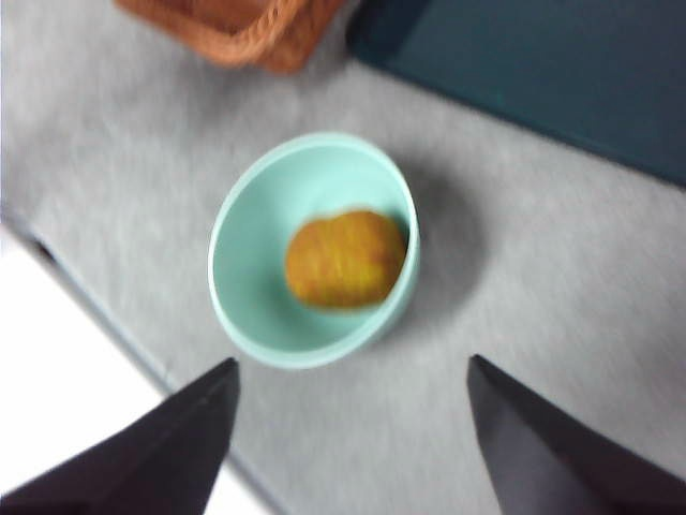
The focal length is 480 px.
1. The yellow-brown fruit at (345, 259) and the bowl at (241, 279): which of them is farther from the lens?
A. the yellow-brown fruit
B. the bowl
B.
2. Okay, how far behind the spot at (596, 464) does the spot at (159, 368) sit?
A. 0.258 m
B. 0.056 m
C. 0.121 m
A.
3. At what distance from the camera does the spot at (193, 488) appear?
A. 0.207 m
B. 0.096 m
C. 0.141 m
D. 0.303 m
B.
4. 0.5 m: is the spot at (553, 255) farther than that from the camera?
A. No
B. Yes
A.
5. Find the distance between the spot at (436, 299) and the camera.
A. 0.154 m
B. 0.088 m
C. 0.476 m
D. 0.271 m
D.
6. How far off is the spot at (47, 333) from whoever took this picture?
A. 0.383 m
B. 0.964 m
C. 0.607 m
D. 1.528 m
A.
7. what depth is the spot at (502, 435) at
A. 0.177 m
B. 0.055 m
C. 0.099 m
D. 0.317 m
C.
